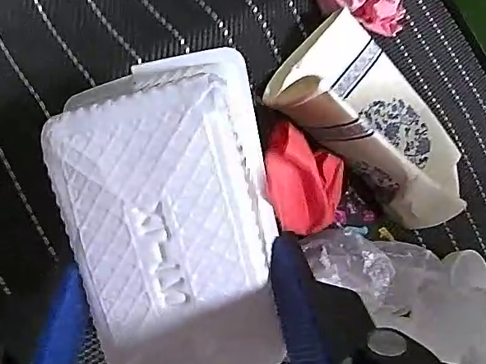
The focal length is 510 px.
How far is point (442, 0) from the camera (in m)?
0.276
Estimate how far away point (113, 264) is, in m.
0.100
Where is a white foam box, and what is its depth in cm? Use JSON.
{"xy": [157, 225], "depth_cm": 10.0}
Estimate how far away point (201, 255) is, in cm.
10.0
